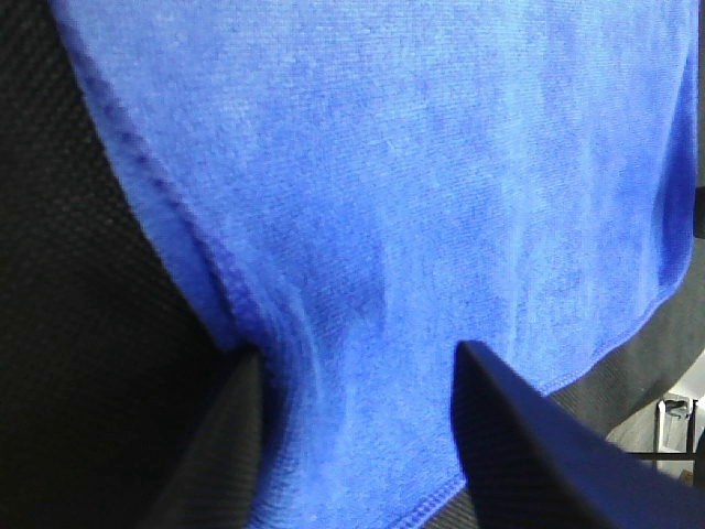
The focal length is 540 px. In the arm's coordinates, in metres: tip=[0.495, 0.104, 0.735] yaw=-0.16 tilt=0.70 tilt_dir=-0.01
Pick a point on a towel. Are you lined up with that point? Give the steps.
Towel: pixel (419, 165)
Where the gripper would land if it went straight down: (314, 361)
Error right in the image ~ 0.040 m
Error up in the image ~ 0.043 m
Image right, in the arm's axes = (cos(yaw), sin(yaw)) = (cos(-0.16), sin(-0.16)) = (0.987, -0.159)
Image up, in the arm's axes = (-sin(yaw), cos(yaw)) = (0.159, 0.987)
Move = error right * image right + error up * image up = 0.040 * (0.987, -0.159) + 0.043 * (0.159, 0.987) = (0.046, 0.036) m
Goal = tip + move = (0.495, 0.104) + (0.046, 0.036) = (0.541, 0.140) m
Distance to move = sqrt(0.046**2 + 0.036**2) = 0.058 m
Lined up (within 0.02 m)? 0.058 >= 0.02, so no
